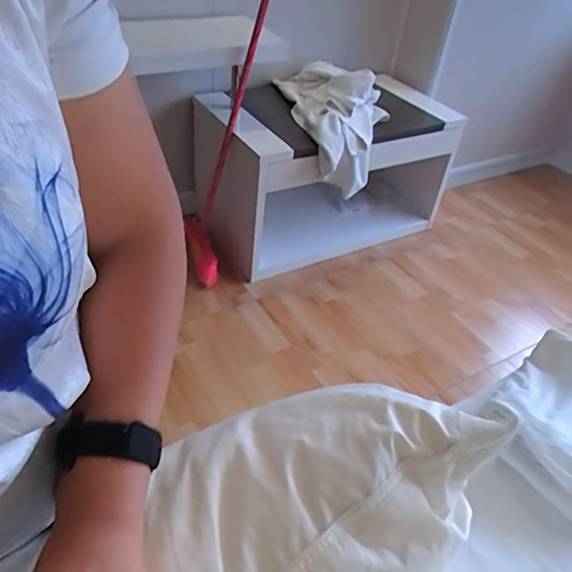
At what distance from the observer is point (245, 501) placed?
37.0 centimetres

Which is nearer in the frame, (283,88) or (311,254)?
(283,88)

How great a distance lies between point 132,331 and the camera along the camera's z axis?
13.55 inches

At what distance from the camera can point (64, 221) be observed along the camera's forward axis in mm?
238

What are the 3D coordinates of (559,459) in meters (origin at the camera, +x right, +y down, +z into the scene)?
(0.374, 0.237, 0.698)

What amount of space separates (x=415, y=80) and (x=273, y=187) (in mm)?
695

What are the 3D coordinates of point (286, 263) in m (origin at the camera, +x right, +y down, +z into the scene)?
(0.001, -0.083, 1.853)

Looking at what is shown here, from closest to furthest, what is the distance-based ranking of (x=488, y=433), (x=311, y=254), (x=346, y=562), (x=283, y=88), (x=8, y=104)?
(x=8, y=104) < (x=346, y=562) < (x=488, y=433) < (x=283, y=88) < (x=311, y=254)

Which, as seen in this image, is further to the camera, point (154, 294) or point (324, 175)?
point (324, 175)

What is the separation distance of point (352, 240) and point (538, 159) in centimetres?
120.8

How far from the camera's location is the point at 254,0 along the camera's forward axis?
1.39m

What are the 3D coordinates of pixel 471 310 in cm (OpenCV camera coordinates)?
(63.8, 8.4, 176.0)

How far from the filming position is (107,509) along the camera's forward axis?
31.3 centimetres

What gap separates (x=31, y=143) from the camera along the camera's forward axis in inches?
8.74

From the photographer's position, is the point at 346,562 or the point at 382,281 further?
the point at 382,281

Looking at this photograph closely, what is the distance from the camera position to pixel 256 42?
1.33 meters

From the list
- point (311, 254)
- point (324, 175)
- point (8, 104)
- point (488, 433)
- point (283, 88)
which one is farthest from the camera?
point (311, 254)

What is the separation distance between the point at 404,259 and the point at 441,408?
1562 mm

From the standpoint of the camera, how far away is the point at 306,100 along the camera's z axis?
5.312 ft

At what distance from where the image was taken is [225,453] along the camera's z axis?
16.41 inches

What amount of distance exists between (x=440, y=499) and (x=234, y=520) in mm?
156

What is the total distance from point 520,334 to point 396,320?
1.367 ft

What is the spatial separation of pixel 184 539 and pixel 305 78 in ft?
5.18
